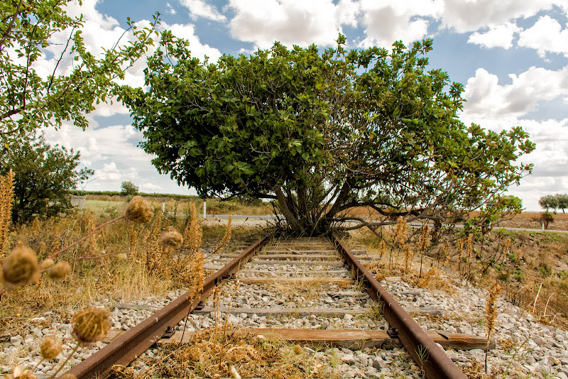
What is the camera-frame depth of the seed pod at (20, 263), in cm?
68.7
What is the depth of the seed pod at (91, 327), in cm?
88.2
